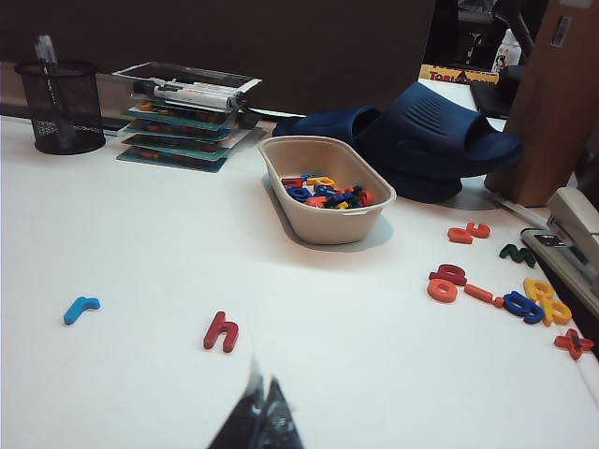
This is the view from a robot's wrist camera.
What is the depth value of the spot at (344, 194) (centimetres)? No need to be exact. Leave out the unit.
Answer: 45
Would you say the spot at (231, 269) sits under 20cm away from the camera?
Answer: no
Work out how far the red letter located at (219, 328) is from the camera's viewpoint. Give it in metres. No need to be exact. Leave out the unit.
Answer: 0.30
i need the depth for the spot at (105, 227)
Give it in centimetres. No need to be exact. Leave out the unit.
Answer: 40
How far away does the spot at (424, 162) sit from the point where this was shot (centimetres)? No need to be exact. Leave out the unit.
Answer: 48
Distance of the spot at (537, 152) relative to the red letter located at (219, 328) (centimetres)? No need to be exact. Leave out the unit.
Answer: 41
